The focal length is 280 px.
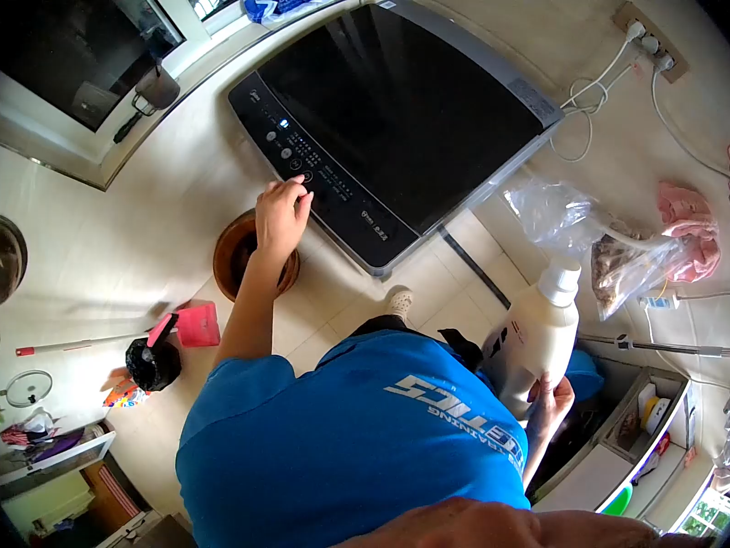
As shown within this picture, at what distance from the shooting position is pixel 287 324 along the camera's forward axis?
136.0cm

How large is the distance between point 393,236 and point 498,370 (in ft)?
0.948

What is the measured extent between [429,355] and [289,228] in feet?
0.851

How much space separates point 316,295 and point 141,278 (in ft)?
2.792

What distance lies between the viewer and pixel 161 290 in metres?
1.062

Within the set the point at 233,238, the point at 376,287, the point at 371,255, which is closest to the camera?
the point at 371,255

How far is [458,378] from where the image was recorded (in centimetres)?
27.8

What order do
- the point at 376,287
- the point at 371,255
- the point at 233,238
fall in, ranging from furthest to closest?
the point at 376,287 → the point at 233,238 → the point at 371,255

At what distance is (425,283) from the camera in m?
1.293

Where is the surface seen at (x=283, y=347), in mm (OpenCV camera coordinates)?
(-416, 374, 1361)

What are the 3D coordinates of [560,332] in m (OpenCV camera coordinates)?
(0.259, 0.075, 0.300)

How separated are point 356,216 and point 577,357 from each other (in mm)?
1316

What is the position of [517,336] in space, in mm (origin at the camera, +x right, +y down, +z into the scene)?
(224, 90, 362)

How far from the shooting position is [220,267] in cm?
121.2

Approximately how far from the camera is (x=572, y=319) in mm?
306

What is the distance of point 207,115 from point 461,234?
1.188 meters

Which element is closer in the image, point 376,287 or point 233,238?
point 233,238

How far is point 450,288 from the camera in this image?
1.300 meters

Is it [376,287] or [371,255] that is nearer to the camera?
[371,255]

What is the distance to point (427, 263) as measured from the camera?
131.7 centimetres

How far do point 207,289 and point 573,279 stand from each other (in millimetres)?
1479

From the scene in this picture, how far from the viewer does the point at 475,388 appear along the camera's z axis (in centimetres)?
28.4
